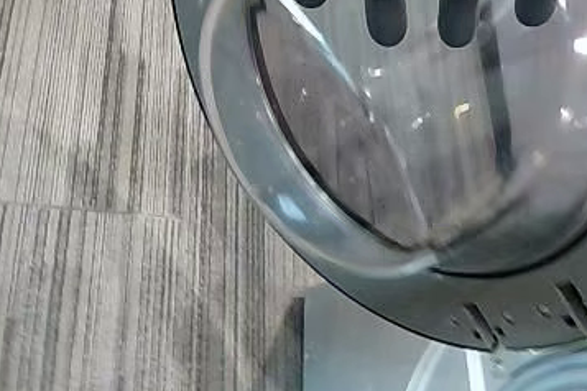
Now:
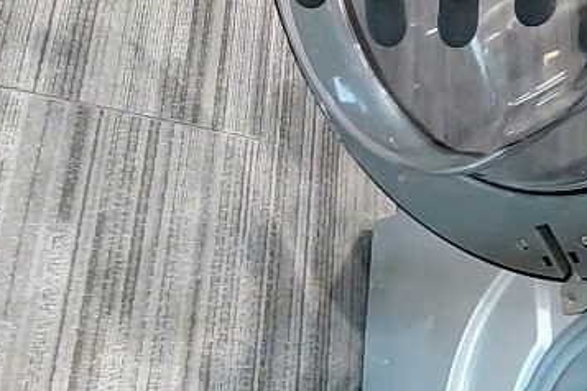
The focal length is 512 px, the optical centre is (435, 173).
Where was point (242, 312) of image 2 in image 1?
out of view
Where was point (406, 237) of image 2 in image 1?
[338, 304]
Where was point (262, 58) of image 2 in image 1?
[178, 134]
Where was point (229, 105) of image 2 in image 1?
[146, 186]
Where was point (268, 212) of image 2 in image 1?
[193, 293]
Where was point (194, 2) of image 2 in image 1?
[103, 82]
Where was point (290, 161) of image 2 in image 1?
[213, 236]
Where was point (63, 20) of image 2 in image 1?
out of view
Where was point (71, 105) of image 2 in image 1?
out of view
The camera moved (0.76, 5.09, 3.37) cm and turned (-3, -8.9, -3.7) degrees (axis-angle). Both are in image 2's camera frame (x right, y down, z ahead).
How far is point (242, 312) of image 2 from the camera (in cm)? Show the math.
In image 1: out of view, so can't triangulate
Depth by eye ≈ 63.3 cm
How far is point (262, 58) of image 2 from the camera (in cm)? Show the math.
In image 1: (178, 134)
Lens distortion: small
With the camera's turn undone = (178, 134) rotated by (3, 8.9, 3.7) degrees = (273, 97)
Shift in y = 97 − 58 = 39 px
Pixels from centre = 97 − 173 = -76 px
Depth = (focal length × move down − pixels from centre × move ahead) / shift = (512 × 5.09 − (-76) × 3.37) / 39 = (2606.08 − (-256.12)) / 39 = 2862.2 / 39 = 73.4 cm
